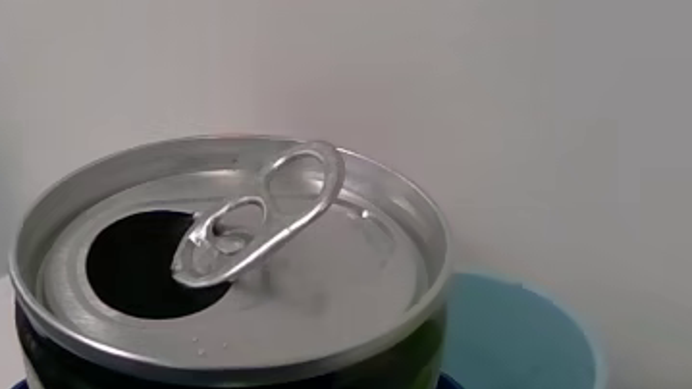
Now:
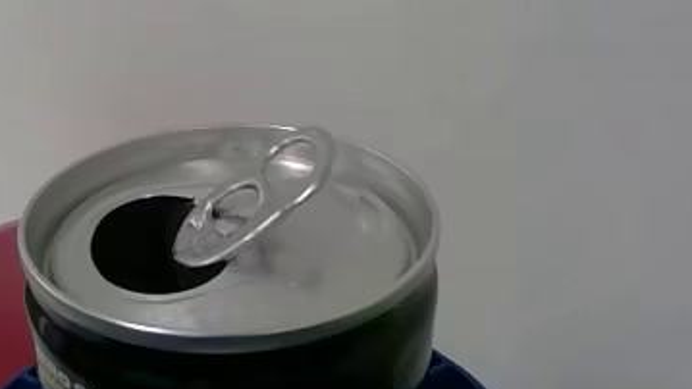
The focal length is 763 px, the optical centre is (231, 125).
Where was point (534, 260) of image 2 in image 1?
[549, 166]
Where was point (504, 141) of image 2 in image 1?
[525, 95]
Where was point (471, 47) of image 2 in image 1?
[502, 43]
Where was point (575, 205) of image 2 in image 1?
[567, 127]
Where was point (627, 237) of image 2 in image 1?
[596, 143]
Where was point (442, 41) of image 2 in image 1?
[486, 41]
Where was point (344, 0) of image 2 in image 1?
[430, 23]
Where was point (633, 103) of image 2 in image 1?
[588, 64]
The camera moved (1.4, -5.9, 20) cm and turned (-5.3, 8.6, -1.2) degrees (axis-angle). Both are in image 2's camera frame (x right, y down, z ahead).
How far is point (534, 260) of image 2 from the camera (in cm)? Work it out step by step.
Same point in image 1: (549, 166)
Lens distortion: small
With the camera's turn undone = (549, 166) rotated by (5.3, -8.6, 1.2) degrees = (421, 100)
Parallax in y = 100 - 260 = -160 px
Pixels from centre = 100 - 125 = -25 px
Depth = (focal length · move down - pixels from centre · move ahead) / parallax = (763 · (-5.9) - (-25) · 20) / (-160) = (-4501.7 - (-500)) / (-160) = -4001.7 / (-160) = 25.0 cm
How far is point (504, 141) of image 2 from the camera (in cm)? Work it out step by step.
Same point in image 1: (525, 95)
Lens distortion: small
With the camera's turn undone = (525, 95) rotated by (5.3, -8.6, 1.2) degrees = (403, 31)
Parallax in y = 31 - 141 = -110 px
Pixels from centre = 31 - 125 = -94 px
Depth = (focal length · move down - pixels from centre · move ahead) / parallax = (763 · (-5.9) - (-94) · 20) / (-110) = (-4501.7 - (-1880)) / (-110) = -2621.7 / (-110) = 23.8 cm
